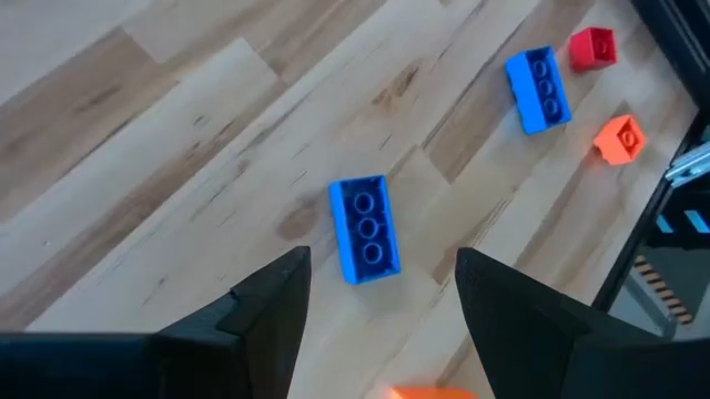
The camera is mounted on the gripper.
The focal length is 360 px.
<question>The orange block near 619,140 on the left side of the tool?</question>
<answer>no</answer>
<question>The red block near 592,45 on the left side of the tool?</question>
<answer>no</answer>
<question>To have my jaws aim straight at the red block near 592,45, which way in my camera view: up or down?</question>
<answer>up</answer>
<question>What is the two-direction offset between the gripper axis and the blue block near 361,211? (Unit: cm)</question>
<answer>left 0.8; down 2.8</answer>
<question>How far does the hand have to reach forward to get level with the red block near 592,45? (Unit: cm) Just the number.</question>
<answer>25.3</answer>
